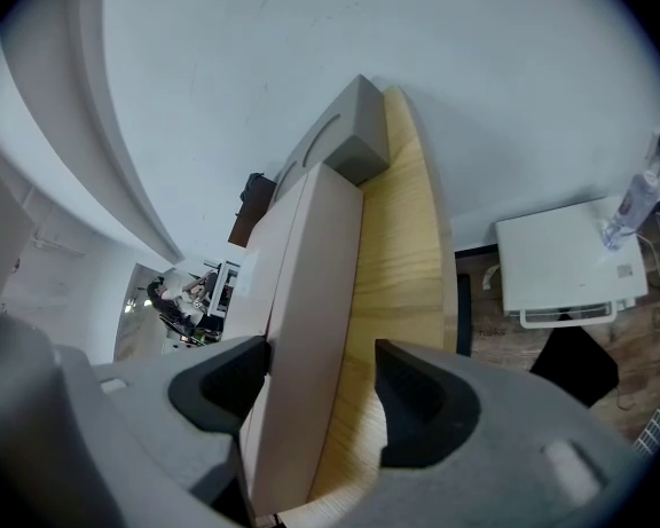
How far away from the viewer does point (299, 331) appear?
0.11 meters

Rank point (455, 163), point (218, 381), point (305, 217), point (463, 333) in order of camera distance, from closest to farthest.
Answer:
point (218, 381) → point (305, 217) → point (455, 163) → point (463, 333)

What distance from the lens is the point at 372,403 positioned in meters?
0.10

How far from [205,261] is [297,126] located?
2.48 meters

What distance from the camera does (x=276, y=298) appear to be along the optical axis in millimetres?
126

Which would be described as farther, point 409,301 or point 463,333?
point 463,333

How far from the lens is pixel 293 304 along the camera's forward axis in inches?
4.34

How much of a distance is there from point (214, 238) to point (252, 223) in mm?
954

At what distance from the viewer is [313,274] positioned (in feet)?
0.40

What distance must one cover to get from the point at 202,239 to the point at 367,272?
58.04 inches

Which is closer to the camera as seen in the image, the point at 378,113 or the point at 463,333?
the point at 378,113

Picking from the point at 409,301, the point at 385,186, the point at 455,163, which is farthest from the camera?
the point at 455,163

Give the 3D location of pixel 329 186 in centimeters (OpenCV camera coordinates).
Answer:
(0.0, -6.7, 14.1)

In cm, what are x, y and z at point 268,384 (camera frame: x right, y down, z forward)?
(-4.2, 8.5, 10.4)

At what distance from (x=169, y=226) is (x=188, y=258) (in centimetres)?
154.5

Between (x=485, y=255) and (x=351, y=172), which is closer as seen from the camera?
(x=351, y=172)

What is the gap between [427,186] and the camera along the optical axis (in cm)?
11.1

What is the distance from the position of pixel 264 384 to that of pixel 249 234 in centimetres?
36.4

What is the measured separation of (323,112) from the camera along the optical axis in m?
0.23

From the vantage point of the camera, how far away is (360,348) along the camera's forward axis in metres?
0.12

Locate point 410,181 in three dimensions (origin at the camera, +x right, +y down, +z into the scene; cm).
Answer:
(6.5, -6.6, 12.4)

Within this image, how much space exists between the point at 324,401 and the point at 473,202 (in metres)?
0.53

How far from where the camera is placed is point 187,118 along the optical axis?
0.25 meters
